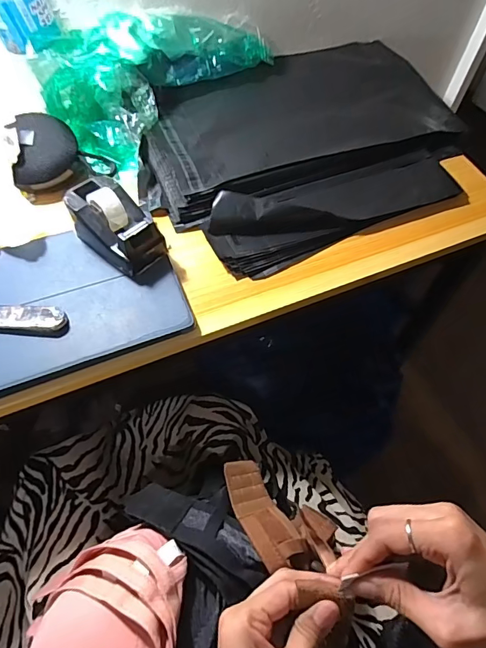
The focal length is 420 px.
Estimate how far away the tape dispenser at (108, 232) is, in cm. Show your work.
Edge pixels: (74, 186), (153, 265)
Real span ≈ 11.2 cm
Span in the image = √((153 − 74)² + (265 − 186)²) = 112 px
Distance from the camera = focal length × real span / span in the image = 420 × 11.2 / 112 = 42.0 cm
